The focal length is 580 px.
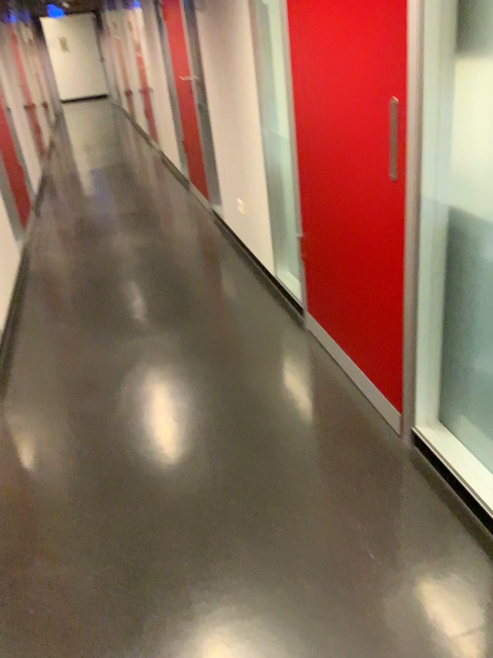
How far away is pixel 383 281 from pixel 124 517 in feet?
3.82

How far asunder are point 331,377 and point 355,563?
968 millimetres

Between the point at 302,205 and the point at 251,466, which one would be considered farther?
the point at 302,205

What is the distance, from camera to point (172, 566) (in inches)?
66.3

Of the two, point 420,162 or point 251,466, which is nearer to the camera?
point 420,162

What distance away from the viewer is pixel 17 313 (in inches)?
127

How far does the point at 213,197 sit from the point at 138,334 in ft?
6.92

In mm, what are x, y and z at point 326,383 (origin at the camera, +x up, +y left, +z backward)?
(-231, -340, -2448)

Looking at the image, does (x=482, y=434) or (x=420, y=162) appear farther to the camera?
(x=482, y=434)

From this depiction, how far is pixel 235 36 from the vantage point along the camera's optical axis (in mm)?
3068

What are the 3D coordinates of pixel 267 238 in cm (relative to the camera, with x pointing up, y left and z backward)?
(54, -12, -342)

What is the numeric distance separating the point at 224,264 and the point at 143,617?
2600mm

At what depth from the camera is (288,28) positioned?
234cm

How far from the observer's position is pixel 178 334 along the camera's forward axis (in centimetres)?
302

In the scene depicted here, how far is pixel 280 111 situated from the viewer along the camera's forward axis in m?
2.74

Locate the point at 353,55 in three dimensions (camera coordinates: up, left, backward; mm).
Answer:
(866, -338, -1809)

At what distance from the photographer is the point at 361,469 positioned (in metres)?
1.96

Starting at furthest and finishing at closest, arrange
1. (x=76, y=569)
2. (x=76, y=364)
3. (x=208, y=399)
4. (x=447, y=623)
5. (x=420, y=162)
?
1. (x=76, y=364)
2. (x=208, y=399)
3. (x=76, y=569)
4. (x=420, y=162)
5. (x=447, y=623)

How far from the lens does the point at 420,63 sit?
4.77 feet

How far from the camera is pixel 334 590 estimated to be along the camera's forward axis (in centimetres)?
156

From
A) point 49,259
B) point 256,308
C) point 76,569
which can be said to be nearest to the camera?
point 76,569

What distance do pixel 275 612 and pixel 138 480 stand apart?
722 millimetres

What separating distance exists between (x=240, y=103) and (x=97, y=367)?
167 cm
